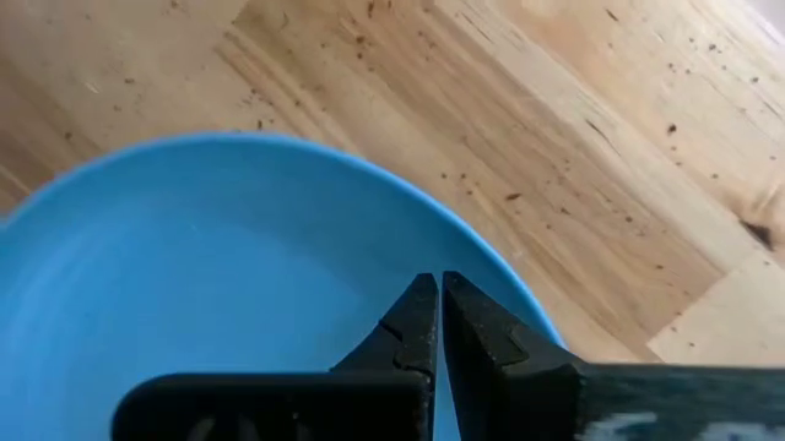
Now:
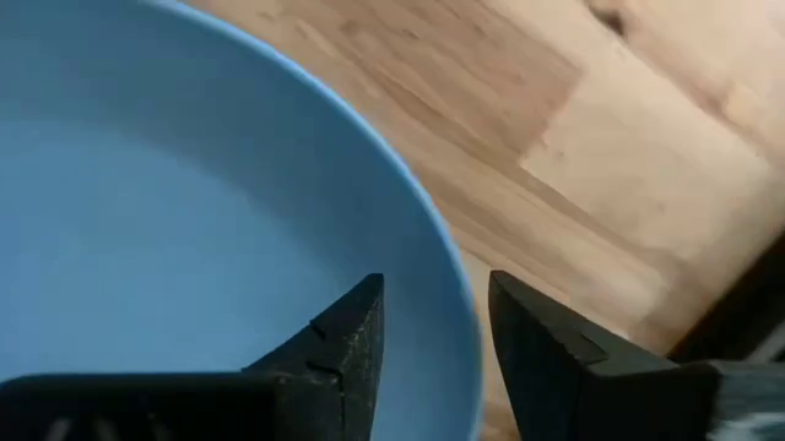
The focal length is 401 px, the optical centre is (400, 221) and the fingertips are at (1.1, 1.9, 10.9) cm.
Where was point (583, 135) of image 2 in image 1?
[715, 329]
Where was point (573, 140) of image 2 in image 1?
[704, 333]
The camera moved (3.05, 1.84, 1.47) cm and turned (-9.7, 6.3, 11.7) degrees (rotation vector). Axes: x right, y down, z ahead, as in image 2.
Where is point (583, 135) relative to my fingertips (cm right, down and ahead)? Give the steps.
Match in image 1: (715, 329)
Lens distortion: small
With the camera's turn undone = (715, 329) rotated by (9.7, -6.3, -11.7) degrees = (652, 199)
Shift in x = 652 − 583 = 69 px
Pixels from centre = 652 − 400 = 252 px
Depth = (focal length × move right − pixels from centre × move ahead) / shift = (401 × 3.05 − 252 × 1.47) / 69 = (1223.05 − 370.44) / 69 = 852.61 / 69 = 12.4 cm
Right of the camera = (x − centre x) × depth / focal length = (583 − 400) × 12.4 / 401 = 5.7 cm
Down from the camera = (y − centre y) × depth / focal length = (135 − 221) × 12.4 / 401 = -2.7 cm
Offset = (right, down, depth) − fingertips = (5.7, -2.7, 12.4) − (1.1, 1.9, 10.9) = (4.6, -4.6, 1.5) cm
Would the fingertips close on that exact spot? no
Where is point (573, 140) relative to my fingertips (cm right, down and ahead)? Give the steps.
Match in image 1: (704, 333)
Lens distortion: small
With the camera's turn undone = (704, 333) rotated by (9.7, -6.3, -11.7) degrees = (643, 204)
Shift in x = 643 − 573 = 70 px
Pixels from centre = 643 − 400 = 243 px
Depth = (focal length × move right − pixels from centre × move ahead) / shift = (401 × 3.05 − 243 × 1.47) / 70 = (1223.05 − 357.21) / 70 = 865.84 / 70 = 12.4 cm
Right of the camera = (x − centre x) × depth / focal length = (573 − 400) × 12.4 / 401 = 5.3 cm
Down from the camera = (y − centre y) × depth / focal length = (140 − 221) × 12.4 / 401 = -2.5 cm
Offset = (right, down, depth) − fingertips = (5.3, -2.5, 12.4) − (1.1, 1.9, 10.9) = (4.2, -4.4, 1.5) cm
Would the fingertips close on that exact spot? no
